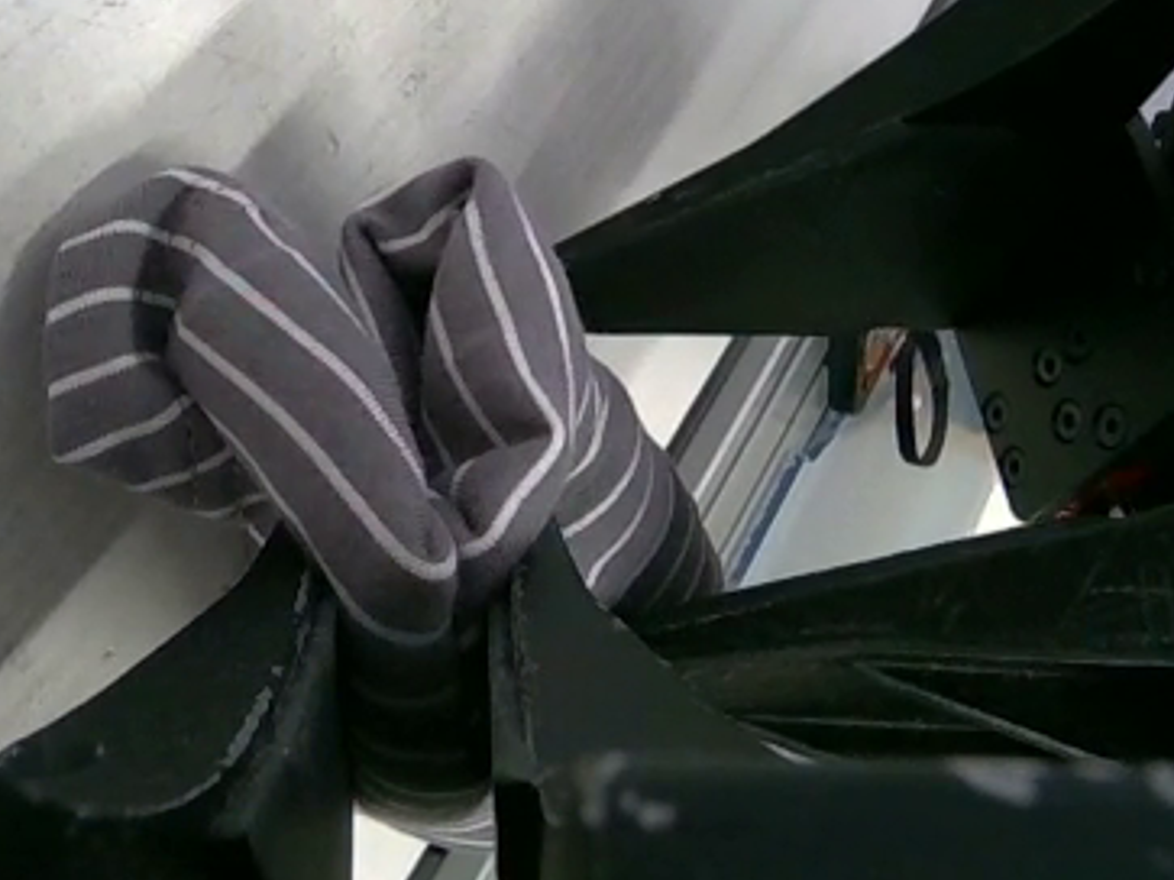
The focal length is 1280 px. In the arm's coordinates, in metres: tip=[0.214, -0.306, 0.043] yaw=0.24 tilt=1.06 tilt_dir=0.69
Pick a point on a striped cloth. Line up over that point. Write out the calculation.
Striped cloth: at (396, 393)
Going straight down, the gripper lands at: (243, 427)
Gap right in the picture ~ -0.020 m (measured in the arm's xy plane; from this camera angle, the point appears right of the landing spot)
Gap up in the picture ~ 0.028 m
Picture right, in the arm's axes = (cos(yaw), sin(yaw)) = (cos(0.24), sin(0.24)) = (0.971, 0.238)
Picture up, in the arm's axes = (-sin(yaw), cos(yaw)) = (-0.238, 0.971)
Move = gap right * picture right + gap up * picture up = -0.020 * (0.971, 0.238) + 0.028 * (-0.238, 0.971) = (-0.026, 0.022) m
New position = tip + move = (0.214, -0.306) + (-0.026, 0.022) = (0.188, -0.284) m
Length of the move = sqrt((-0.026)**2 + 0.022**2) = 0.034 m
Already lined up (within 0.02 m)? 0.034 >= 0.02, so no
